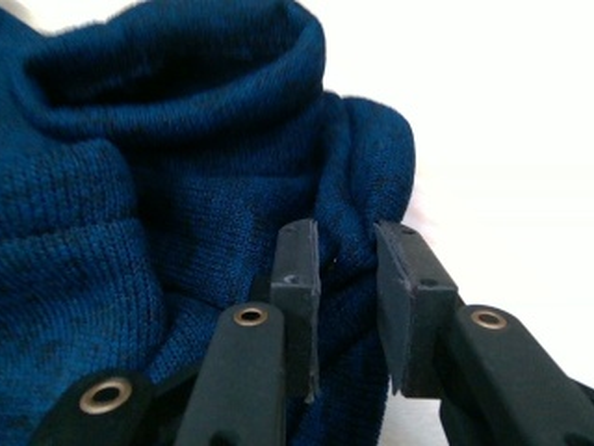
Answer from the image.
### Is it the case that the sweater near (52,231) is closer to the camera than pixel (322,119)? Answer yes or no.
Yes

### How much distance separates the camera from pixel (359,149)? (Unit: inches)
Roughly 5.0 in.

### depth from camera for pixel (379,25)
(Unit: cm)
21.1 cm or so.

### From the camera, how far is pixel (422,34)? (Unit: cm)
I'd estimate 20.7 cm.

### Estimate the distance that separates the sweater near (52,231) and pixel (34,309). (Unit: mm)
~20 mm

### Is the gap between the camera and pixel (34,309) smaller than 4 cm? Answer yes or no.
No

